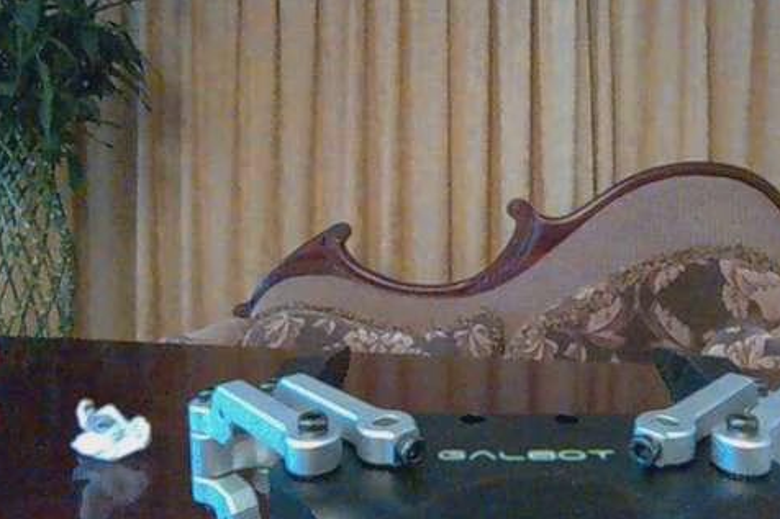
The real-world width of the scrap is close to 5cm.
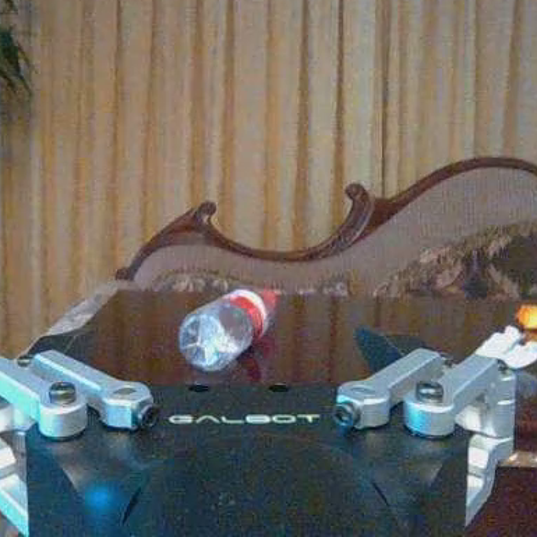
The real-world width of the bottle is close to 7cm.
